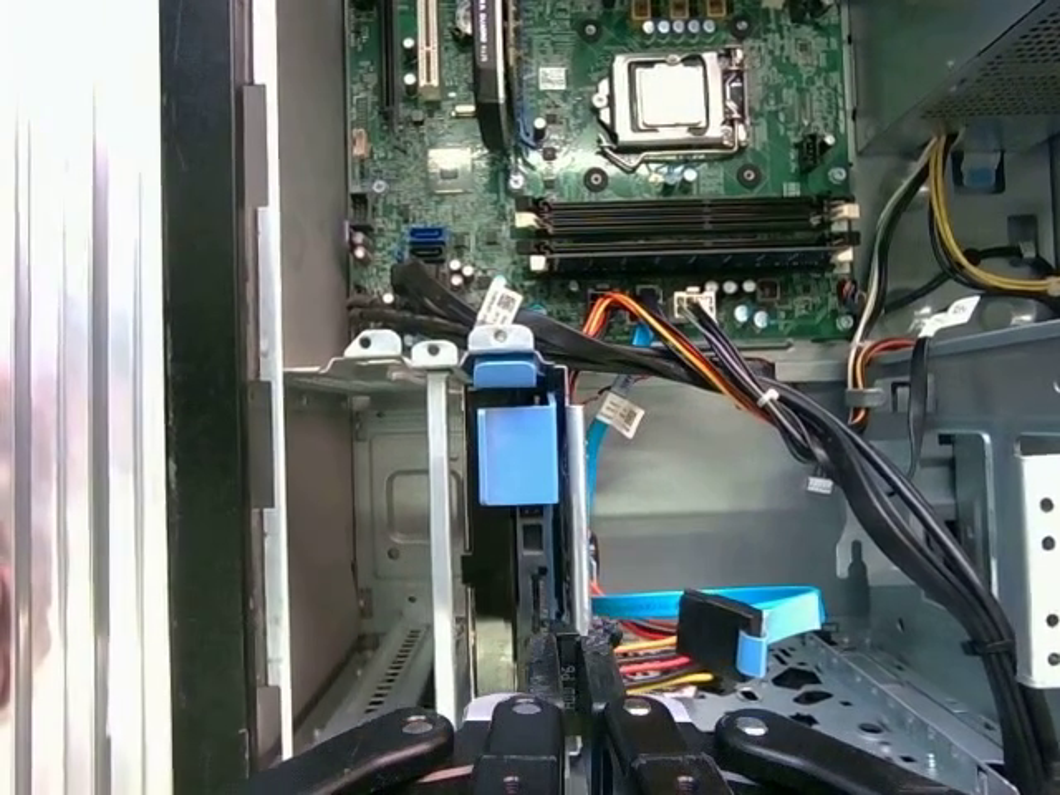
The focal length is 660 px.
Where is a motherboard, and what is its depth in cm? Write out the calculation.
Position in the image: (575, 149)
Edge pixels: (350, 172), (848, 172)
Span in the image = 848 - 350 = 498 px
True span: about 24.4 cm
Depth = focal length * true span / span in the image = 660 * 24.4 / 498 = 32.3 cm
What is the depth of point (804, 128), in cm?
32.1
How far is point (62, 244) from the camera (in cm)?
33.7
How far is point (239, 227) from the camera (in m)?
0.16
